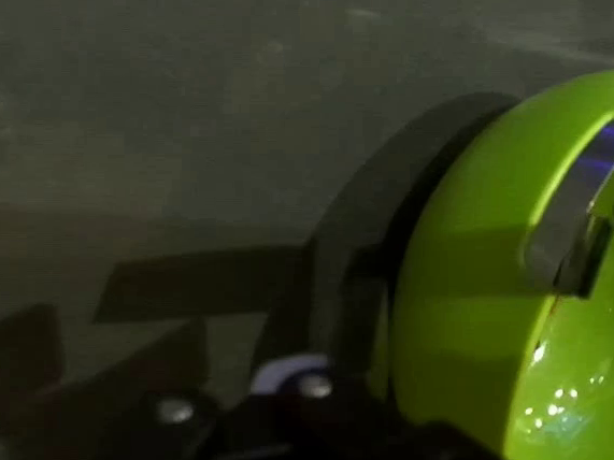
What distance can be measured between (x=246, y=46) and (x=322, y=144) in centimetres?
4.3

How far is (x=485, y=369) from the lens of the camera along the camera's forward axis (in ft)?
0.684

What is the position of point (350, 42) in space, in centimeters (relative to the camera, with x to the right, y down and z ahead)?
(1.4, -6.0, 25.4)

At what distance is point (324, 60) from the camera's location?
249 millimetres

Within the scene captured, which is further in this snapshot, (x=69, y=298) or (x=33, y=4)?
(x=69, y=298)

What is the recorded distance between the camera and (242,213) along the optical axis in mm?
248

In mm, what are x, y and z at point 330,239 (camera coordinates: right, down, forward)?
(9, 3, 275)

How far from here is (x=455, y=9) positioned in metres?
0.278

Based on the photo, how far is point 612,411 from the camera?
1.132 ft

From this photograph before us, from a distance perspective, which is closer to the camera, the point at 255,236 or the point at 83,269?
the point at 83,269

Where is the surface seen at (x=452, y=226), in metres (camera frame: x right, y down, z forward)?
(0.045, -0.001, 0.240)

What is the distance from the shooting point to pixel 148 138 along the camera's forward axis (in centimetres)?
22.2

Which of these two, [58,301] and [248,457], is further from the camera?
[58,301]

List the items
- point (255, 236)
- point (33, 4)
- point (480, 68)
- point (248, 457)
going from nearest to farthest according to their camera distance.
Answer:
point (248, 457) → point (33, 4) → point (255, 236) → point (480, 68)

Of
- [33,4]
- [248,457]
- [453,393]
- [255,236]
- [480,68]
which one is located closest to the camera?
[248,457]

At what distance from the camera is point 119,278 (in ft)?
0.755

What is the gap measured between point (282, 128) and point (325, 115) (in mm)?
17

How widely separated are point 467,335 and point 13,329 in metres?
0.116

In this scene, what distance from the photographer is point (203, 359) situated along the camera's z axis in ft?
0.842

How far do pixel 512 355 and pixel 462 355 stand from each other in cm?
1.7

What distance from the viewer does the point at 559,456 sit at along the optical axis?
0.333 meters

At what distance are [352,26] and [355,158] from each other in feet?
0.146

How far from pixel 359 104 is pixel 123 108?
0.267ft
